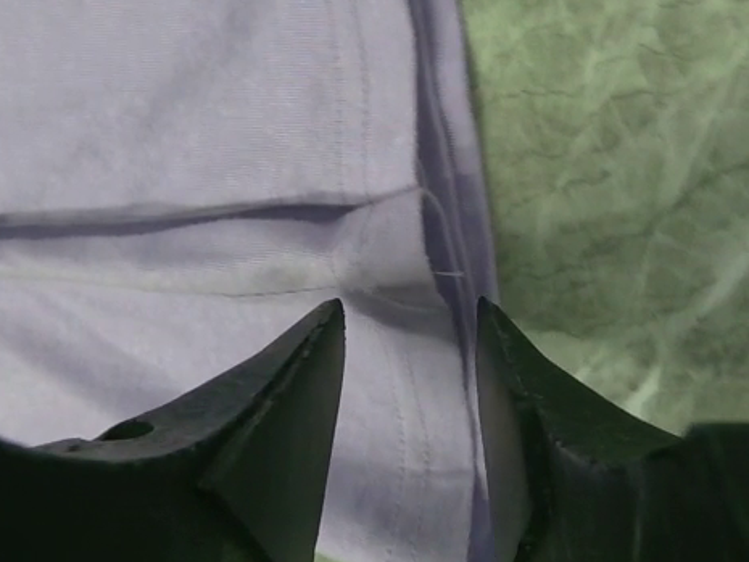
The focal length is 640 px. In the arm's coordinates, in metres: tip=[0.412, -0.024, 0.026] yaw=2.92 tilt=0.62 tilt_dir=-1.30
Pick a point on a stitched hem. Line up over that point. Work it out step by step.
Stitched hem: at (440, 258)
Spot straight below the gripper: (416, 306)
Error right in the image ≈ 0.006 m
Error up in the image ≈ 0.013 m
Image right, in the arm's axes = (cos(yaw), sin(yaw)) = (cos(2.92), sin(2.92)) = (-0.976, 0.220)
Image up, in the arm's axes = (-sin(yaw), cos(yaw)) = (-0.220, -0.976)
Move = error right × image right + error up × image up = 0.006 × (-0.976, 0.220) + 0.013 × (-0.220, -0.976) = (-0.009, -0.011) m
New position = tip + move = (0.412, -0.024) + (-0.009, -0.011) = (0.403, -0.035) m
Distance to move = √((-0.009)² + (-0.011)²) = 0.014 m
Lined up before the move (within 0.02 m)? 0.014 < 0.02, so yes
